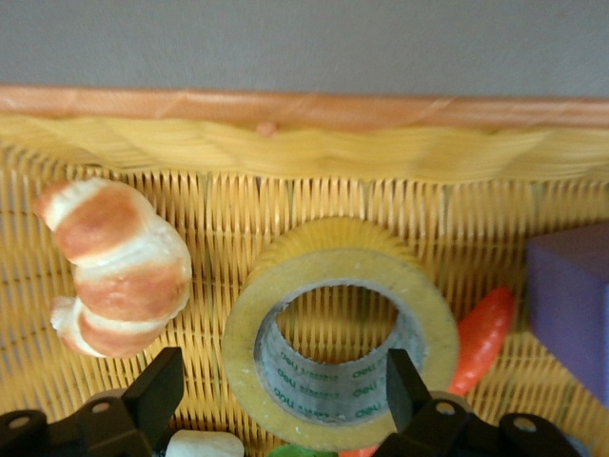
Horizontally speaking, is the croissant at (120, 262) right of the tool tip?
No.

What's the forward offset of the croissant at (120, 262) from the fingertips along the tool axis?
About 0.6 centimeters.

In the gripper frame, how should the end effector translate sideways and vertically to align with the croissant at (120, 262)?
Left by 7.4 centimeters; up by 4.8 centimeters.

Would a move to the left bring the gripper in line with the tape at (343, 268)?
No.

